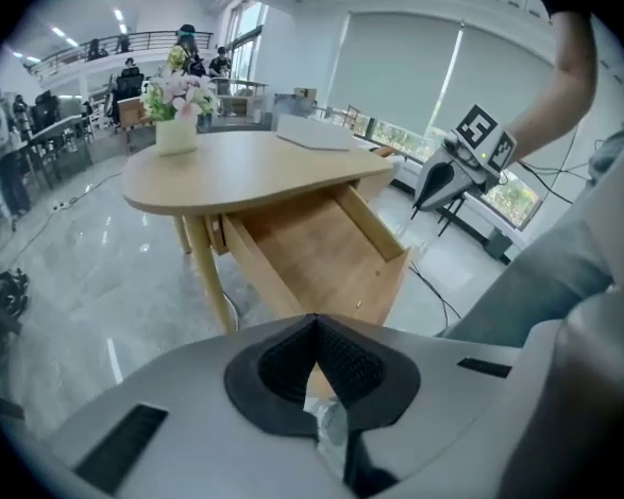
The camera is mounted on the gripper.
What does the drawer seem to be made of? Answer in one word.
Wood
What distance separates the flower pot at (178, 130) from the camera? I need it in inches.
I'd say 9 inches.
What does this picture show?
A gripper's view of a room with a light wooden table whose drawer is pulled open, a vase of flowers on top, and a second gripper held by a person's arm on the right.
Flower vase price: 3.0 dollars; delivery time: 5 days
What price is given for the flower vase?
3.0 dollars
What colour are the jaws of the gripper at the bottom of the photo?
The jaws are black.
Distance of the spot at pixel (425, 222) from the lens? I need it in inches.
The depth is 56 inches.
